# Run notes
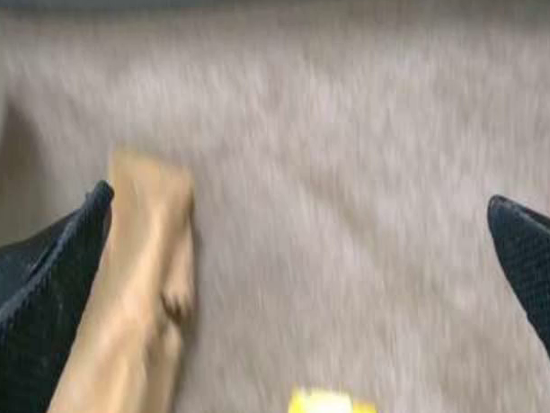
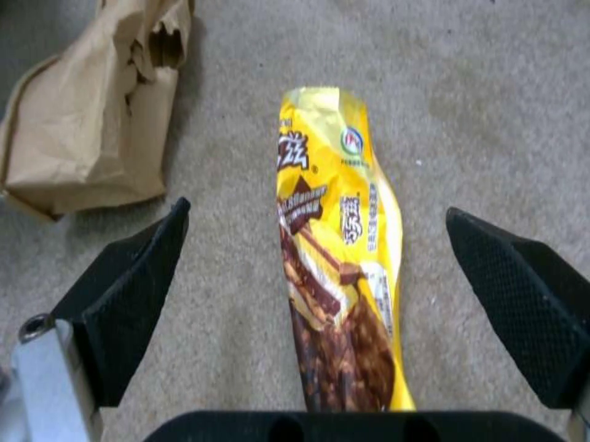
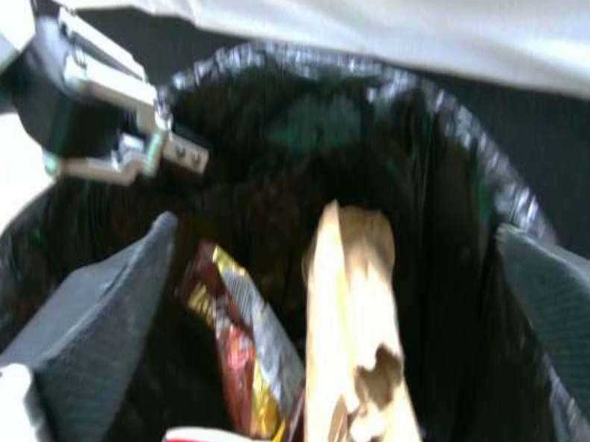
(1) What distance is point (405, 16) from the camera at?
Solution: 27.6 cm
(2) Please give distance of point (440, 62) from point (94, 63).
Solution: 24.5 cm
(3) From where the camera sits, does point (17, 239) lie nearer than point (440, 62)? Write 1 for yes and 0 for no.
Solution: 1
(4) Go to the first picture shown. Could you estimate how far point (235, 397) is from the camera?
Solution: 29.1 cm
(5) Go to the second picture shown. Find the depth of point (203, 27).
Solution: 26.4 cm
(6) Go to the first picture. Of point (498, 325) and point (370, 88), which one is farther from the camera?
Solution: point (370, 88)
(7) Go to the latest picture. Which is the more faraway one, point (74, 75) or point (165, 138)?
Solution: point (165, 138)
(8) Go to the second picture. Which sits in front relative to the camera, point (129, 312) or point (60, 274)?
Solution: point (129, 312)
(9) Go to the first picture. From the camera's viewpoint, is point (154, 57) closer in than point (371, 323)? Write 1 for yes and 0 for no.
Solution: 0
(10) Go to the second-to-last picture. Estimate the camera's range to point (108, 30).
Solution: 17.3 cm
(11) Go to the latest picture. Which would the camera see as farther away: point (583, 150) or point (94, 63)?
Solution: point (583, 150)
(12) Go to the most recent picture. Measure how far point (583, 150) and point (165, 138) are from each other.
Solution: 29.6 cm
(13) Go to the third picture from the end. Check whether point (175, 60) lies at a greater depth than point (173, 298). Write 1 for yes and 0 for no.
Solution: 1
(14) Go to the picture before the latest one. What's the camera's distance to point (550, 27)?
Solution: 27.1 cm
